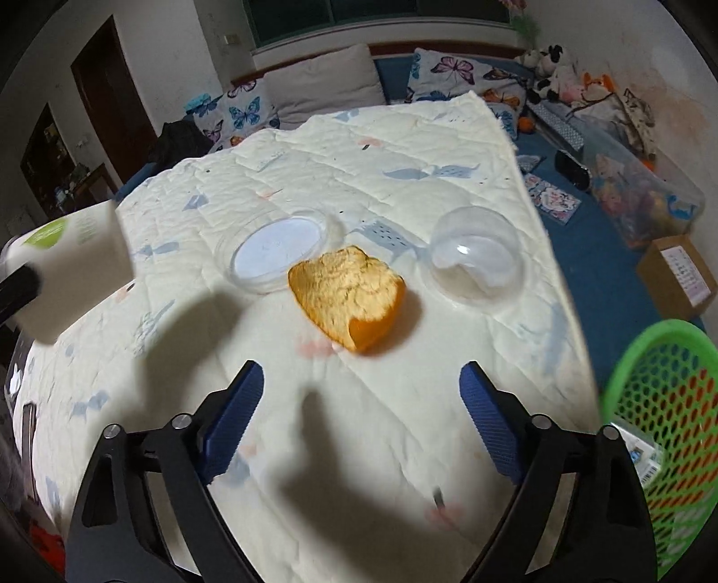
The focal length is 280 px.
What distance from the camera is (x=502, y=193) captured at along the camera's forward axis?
20.7 cm

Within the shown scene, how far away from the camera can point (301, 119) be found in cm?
123.2

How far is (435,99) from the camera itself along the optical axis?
105.2cm

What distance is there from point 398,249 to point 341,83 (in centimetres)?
133.0

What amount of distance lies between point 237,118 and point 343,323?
163.4 centimetres

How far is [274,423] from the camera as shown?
12.6 cm

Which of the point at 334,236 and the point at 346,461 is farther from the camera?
the point at 334,236

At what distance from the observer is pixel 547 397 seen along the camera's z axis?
0.107 metres

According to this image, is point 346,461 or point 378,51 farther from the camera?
point 378,51

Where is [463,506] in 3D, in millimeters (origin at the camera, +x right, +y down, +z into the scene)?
(44, 95, 87)

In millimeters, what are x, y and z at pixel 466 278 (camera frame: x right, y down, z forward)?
(64, -7, 161)

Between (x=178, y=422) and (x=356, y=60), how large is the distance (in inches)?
58.51

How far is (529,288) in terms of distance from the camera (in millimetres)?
147

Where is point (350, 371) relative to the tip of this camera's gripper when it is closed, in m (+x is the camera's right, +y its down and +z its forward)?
(-0.007, 0.006, 0.010)

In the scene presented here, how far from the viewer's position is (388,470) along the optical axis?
105 millimetres

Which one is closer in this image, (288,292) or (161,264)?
(288,292)

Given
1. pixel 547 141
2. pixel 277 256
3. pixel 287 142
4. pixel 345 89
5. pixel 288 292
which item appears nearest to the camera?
pixel 288 292

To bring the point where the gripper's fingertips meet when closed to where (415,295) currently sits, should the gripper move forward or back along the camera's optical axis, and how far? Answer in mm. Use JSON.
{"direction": "forward", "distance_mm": 32}

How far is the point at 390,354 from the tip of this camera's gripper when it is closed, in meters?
0.019

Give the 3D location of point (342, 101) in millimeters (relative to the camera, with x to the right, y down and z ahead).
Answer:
(-94, -924, 1130)

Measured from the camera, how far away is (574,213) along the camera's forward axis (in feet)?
1.948

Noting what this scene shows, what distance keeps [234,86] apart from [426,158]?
1978 mm

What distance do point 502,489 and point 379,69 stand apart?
5.167ft

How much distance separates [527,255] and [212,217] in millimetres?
309

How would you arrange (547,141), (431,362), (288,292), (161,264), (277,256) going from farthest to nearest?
(547,141) → (161,264) → (277,256) → (288,292) → (431,362)

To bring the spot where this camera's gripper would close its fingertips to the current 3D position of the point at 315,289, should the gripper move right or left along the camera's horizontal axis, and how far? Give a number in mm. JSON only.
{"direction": "left", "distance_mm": 26}

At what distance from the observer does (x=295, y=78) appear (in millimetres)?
1092
